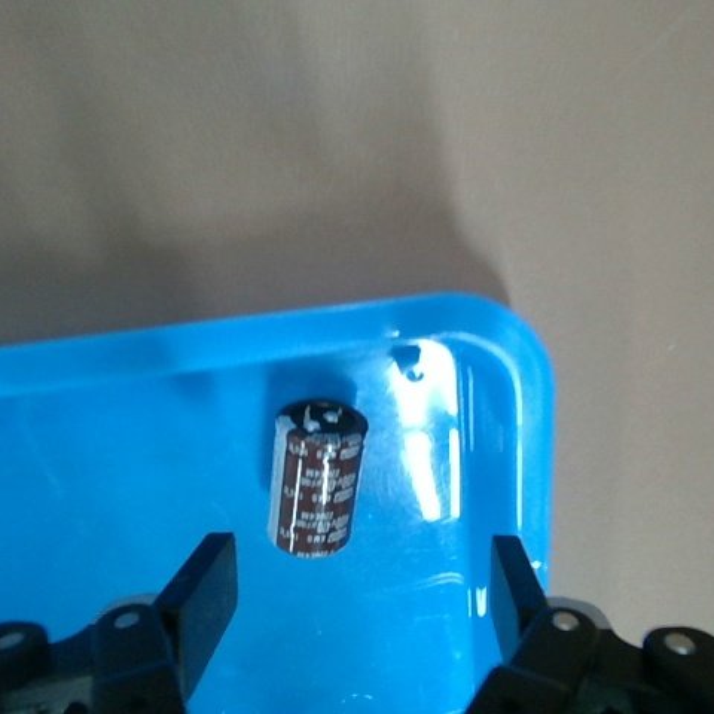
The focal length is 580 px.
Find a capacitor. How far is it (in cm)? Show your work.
Pixel: (322, 432)
Opposite edges: (311, 556), (323, 400)
Size in pixels = √((323 − 311)² + (556 − 400)²) = 156 px
True size ≈ 5.3 cm
Depth = focal length × true size / size in pixels = 580 × 5.3 / 156 = 19.7 cm
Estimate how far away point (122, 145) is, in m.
0.167
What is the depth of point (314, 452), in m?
0.180
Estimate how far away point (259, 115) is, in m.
0.169
